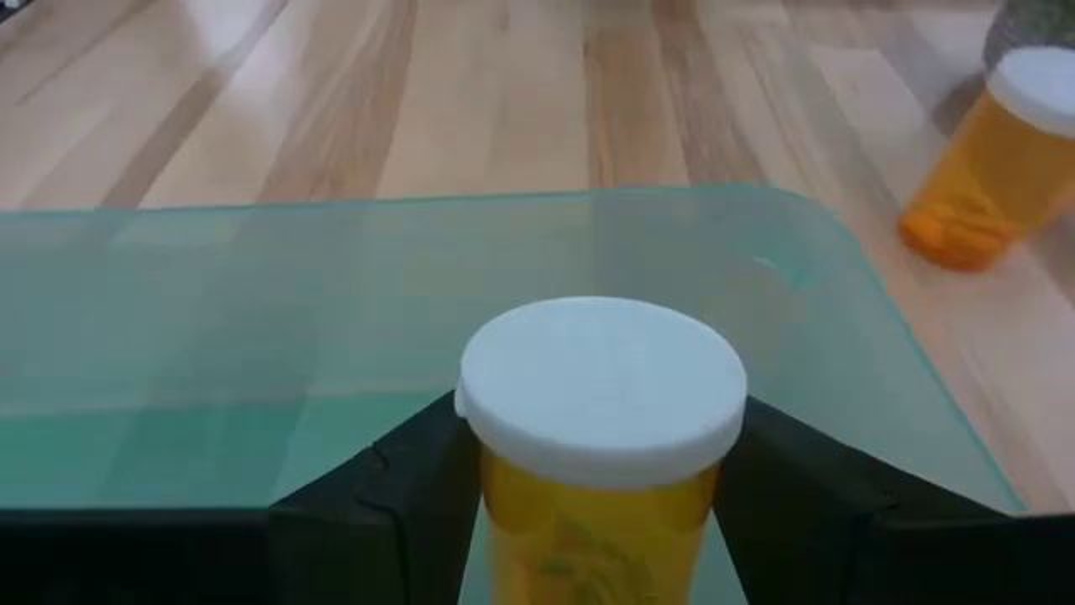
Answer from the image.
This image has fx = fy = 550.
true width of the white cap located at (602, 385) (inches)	1.6
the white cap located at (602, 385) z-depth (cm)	7.9
